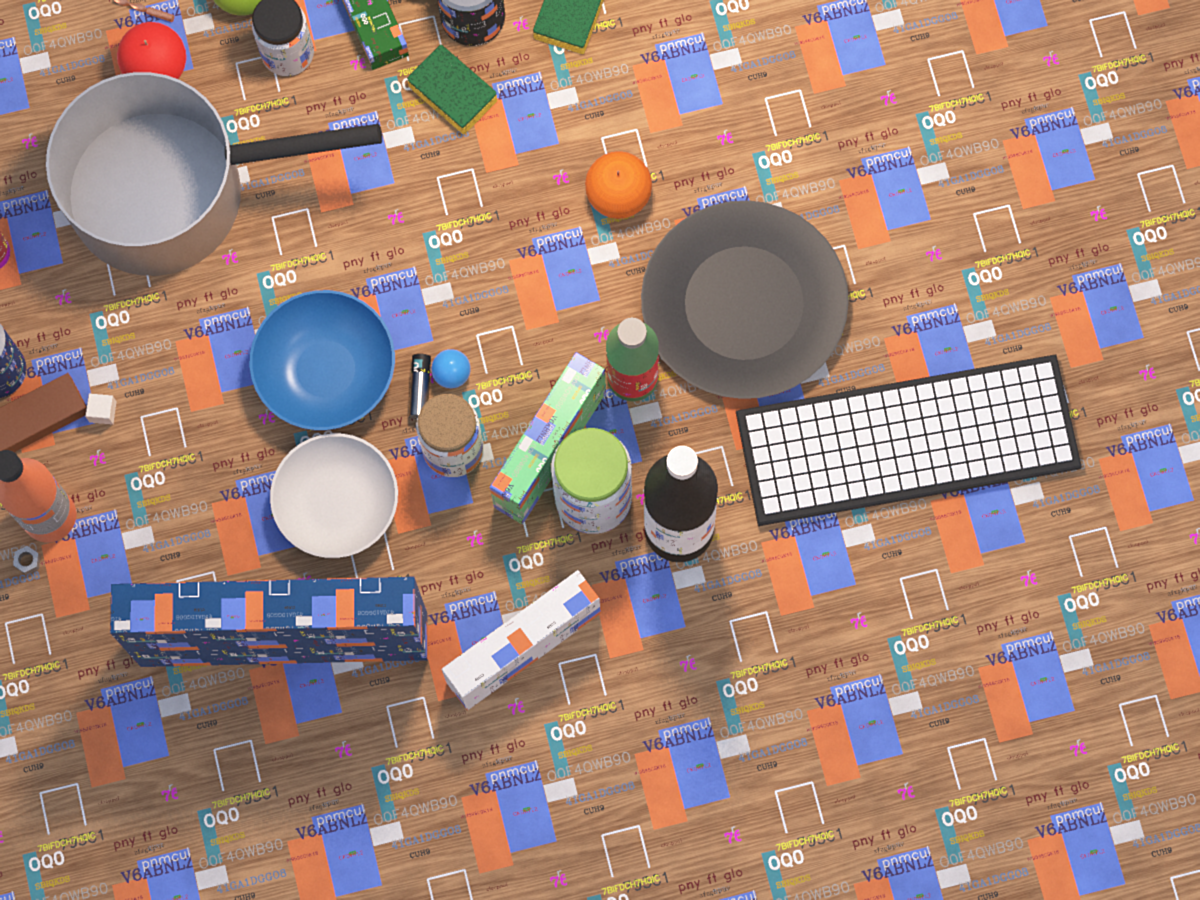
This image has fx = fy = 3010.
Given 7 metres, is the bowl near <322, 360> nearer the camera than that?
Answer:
Yes.
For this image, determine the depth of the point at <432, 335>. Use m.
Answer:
3.34
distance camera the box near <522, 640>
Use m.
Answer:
3.16
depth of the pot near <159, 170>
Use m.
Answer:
3.39
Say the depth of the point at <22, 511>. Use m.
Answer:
3.15
